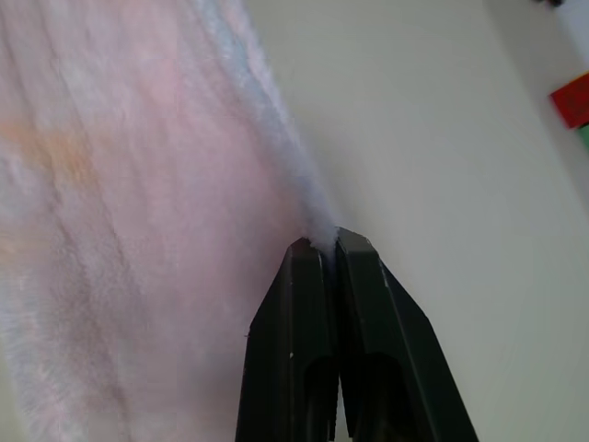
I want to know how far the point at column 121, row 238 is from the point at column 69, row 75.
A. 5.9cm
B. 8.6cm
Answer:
A
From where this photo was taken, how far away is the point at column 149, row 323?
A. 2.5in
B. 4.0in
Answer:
B
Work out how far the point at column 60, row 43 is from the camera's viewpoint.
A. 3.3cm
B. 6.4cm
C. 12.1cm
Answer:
C
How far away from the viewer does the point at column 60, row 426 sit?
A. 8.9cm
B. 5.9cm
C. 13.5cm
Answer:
A
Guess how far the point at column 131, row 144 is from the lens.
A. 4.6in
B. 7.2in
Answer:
A
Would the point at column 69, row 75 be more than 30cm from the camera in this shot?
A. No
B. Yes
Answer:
A
